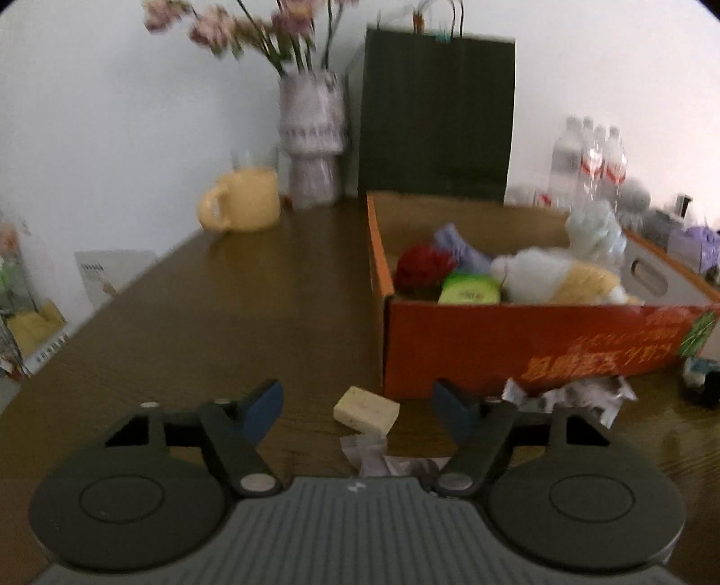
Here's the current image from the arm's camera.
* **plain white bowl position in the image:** Not found
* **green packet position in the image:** [468, 290]
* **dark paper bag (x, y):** [437, 117]
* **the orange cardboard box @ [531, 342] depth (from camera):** 0.173 metres
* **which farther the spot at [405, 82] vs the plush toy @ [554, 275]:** The spot at [405, 82]
